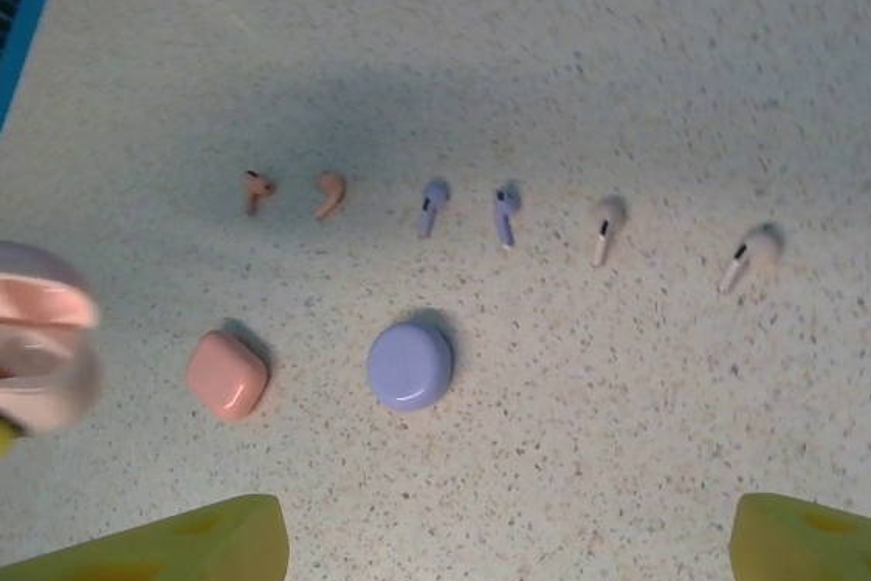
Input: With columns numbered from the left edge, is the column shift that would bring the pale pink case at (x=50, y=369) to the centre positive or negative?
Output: positive
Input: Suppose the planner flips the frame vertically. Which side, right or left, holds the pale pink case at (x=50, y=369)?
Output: left
